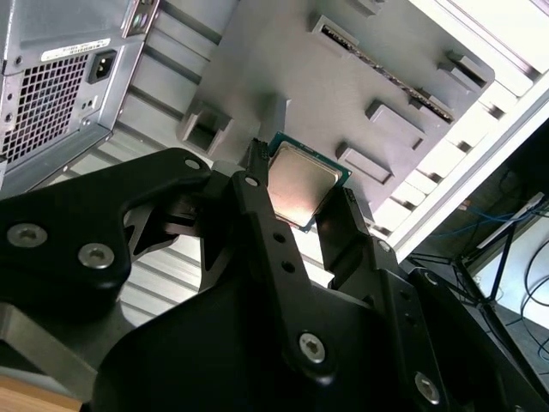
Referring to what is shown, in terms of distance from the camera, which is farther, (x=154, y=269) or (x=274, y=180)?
(x=154, y=269)

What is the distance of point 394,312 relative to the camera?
0.084 meters

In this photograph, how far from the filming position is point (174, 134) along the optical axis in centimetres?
33.4

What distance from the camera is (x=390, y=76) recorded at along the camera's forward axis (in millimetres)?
282

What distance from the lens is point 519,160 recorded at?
1.133 m

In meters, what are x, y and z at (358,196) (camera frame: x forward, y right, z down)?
(0.354, 0.089, -0.008)

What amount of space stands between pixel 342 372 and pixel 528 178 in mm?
1369

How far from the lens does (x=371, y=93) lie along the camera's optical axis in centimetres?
30.0

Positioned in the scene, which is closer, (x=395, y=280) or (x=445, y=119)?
(x=395, y=280)

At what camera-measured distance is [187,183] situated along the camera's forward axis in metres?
0.100

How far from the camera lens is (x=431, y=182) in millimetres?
350

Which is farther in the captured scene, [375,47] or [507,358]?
[375,47]

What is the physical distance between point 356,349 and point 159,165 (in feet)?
0.237

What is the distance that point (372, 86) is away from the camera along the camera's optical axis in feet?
0.975

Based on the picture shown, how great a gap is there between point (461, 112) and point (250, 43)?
19.8 cm

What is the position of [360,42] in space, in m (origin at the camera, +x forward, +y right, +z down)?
(0.281, 0.072, -0.134)

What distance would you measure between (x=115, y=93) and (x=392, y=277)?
299mm
